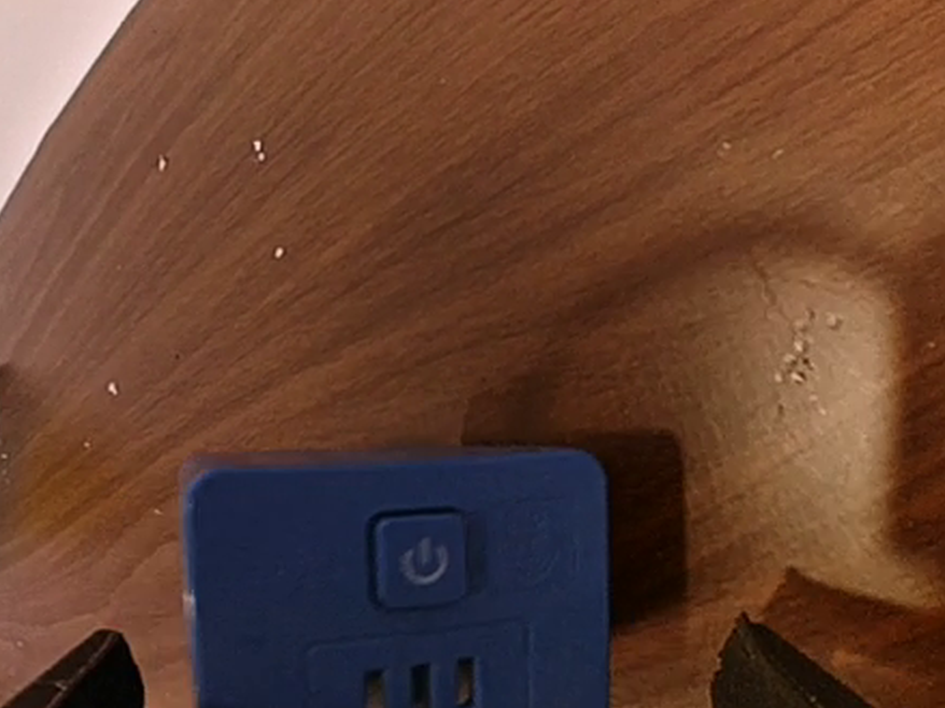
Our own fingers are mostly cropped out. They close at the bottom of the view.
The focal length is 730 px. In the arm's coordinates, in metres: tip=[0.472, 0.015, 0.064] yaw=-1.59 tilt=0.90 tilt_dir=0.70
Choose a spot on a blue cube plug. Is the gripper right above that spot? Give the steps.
Blue cube plug: pixel (397, 618)
Where the gripper would land: (429, 683)
Error right in the picture ≈ 0.000 m
Error up in the picture ≈ 0.011 m
Picture right, in the arm's axes = (cos(yaw), sin(yaw)) = (cos(-1.59), sin(-1.59)) = (-0.019, -1.000)
Picture up, in the arm's axes = (-sin(yaw), cos(yaw)) = (1.000, -0.019)
Move = error right × picture right + error up × picture up = 0.000 × (-0.019, -1.000) + 0.011 × (1.000, -0.019) = (0.011, 0.000) m
New position = tip + move = (0.472, 0.015) + (0.011, 0.000) = (0.483, 0.015) m
Distance to move = √(0.011² + 0.000²) = 0.011 m
Lined up (within 0.02 m)? 0.011 < 0.02, so yes
